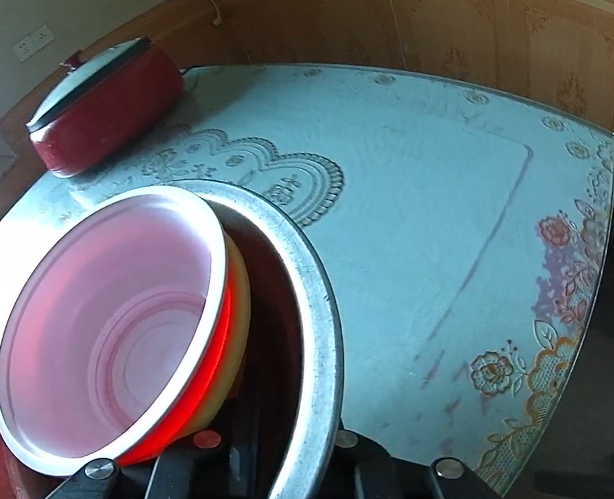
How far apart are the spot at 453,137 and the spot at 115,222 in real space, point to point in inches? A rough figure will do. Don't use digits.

Twelve inches

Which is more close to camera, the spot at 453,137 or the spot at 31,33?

The spot at 453,137

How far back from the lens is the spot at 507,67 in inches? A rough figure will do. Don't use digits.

Thirty-two inches

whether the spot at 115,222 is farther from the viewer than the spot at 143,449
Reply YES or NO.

YES

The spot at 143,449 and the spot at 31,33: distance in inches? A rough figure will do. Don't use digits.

Sixty-one inches

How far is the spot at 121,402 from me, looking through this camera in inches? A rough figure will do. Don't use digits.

Five inches

